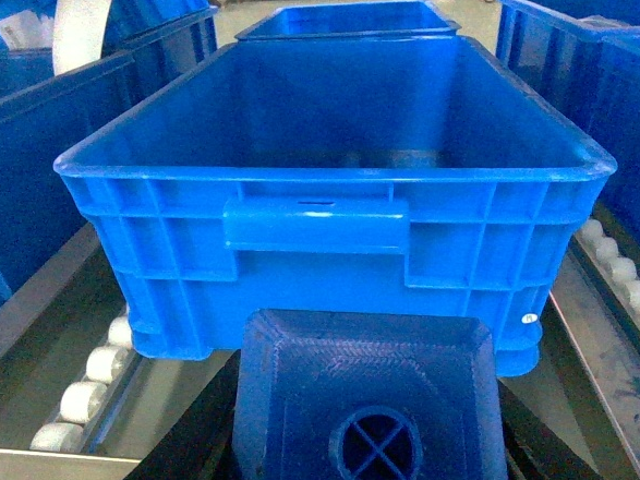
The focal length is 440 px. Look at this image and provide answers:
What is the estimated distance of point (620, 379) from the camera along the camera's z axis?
0.961ft

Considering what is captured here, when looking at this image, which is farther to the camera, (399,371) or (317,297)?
(317,297)

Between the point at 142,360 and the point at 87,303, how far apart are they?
9.7 centimetres

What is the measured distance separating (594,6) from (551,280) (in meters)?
0.93

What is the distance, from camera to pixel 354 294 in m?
0.29

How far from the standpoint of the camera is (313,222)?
0.24 meters

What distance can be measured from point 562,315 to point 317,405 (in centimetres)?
34.4

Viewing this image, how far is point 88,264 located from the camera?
451 millimetres

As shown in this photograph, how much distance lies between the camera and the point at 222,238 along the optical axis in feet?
0.90

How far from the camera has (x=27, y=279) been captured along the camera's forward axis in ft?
1.43

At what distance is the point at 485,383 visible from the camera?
0.218ft

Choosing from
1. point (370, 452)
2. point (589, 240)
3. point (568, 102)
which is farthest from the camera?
point (568, 102)

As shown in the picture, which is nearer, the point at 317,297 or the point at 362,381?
the point at 362,381

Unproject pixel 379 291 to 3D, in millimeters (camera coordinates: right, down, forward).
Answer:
(39, 34, 284)

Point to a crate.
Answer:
(333, 179)

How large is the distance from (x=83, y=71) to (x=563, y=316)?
0.56 meters

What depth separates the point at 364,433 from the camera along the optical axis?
2.45 inches

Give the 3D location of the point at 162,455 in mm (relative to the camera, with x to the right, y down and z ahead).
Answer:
(-23, 31, 62)
